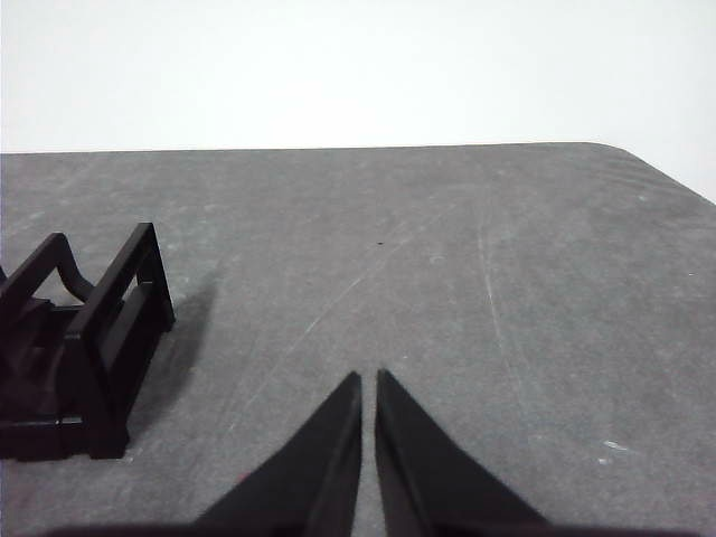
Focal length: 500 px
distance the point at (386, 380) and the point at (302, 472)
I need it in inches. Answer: approximately 1.6 inches
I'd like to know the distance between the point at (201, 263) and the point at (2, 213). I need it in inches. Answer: approximately 9.9 inches
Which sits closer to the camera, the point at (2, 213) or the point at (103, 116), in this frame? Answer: the point at (2, 213)
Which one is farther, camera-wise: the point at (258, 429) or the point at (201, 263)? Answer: the point at (201, 263)
